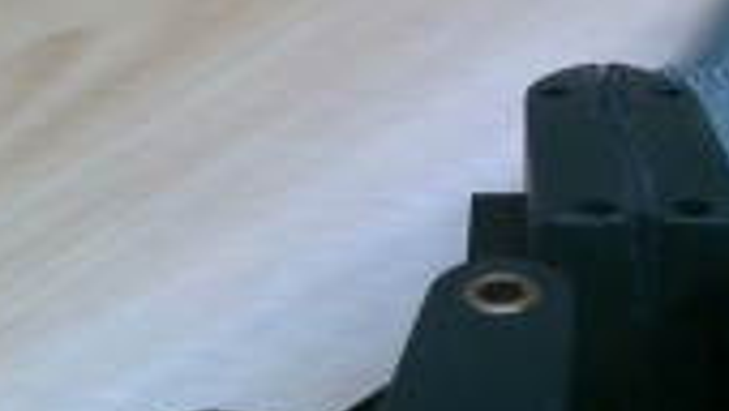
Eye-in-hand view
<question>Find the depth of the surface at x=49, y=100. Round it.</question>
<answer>19 cm</answer>
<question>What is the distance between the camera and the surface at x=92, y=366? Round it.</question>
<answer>16 cm</answer>
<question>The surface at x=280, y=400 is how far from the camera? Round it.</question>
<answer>16 cm</answer>
